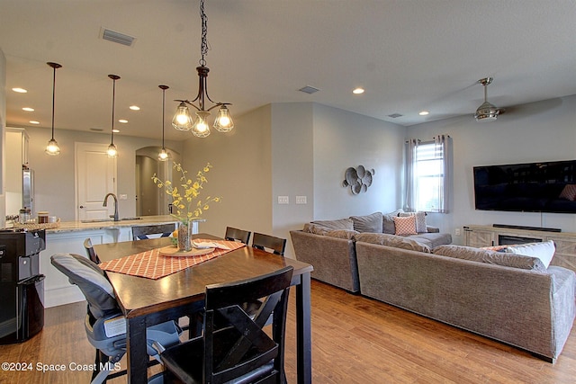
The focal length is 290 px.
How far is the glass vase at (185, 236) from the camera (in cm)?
226.6
